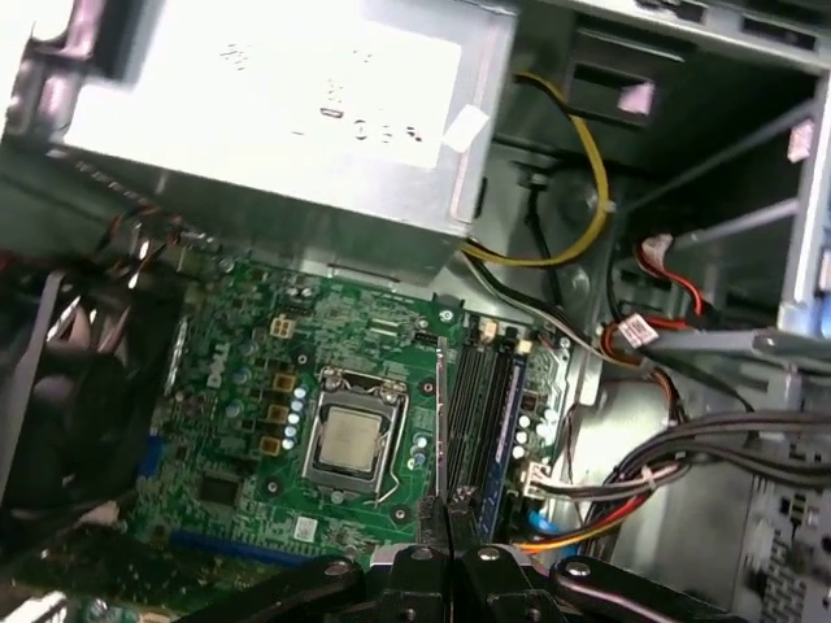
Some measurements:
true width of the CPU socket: 50 millimeters
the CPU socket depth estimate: 296 millimeters
